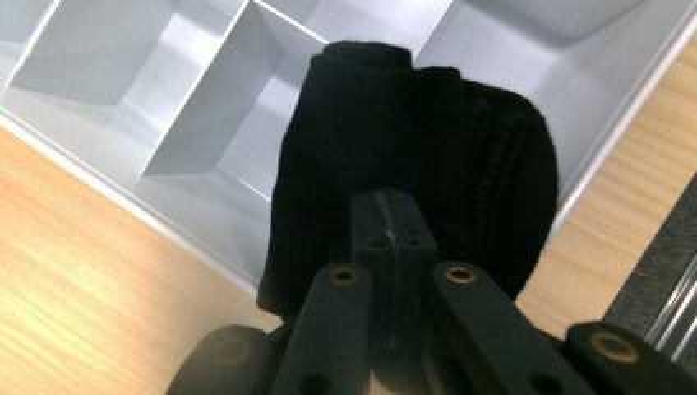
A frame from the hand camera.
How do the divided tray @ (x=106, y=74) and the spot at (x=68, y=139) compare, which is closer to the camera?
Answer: Closer: the spot at (x=68, y=139)
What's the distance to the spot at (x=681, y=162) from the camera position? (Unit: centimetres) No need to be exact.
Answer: Its depth is about 17 cm.
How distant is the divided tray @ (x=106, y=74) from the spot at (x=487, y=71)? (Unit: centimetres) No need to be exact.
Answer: ~18 cm
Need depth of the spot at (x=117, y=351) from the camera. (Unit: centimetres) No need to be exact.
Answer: It's roughly 19 cm from the lens.
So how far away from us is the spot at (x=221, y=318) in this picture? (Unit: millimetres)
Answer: It's about 187 mm away.
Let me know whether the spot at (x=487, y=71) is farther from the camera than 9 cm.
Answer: Yes.
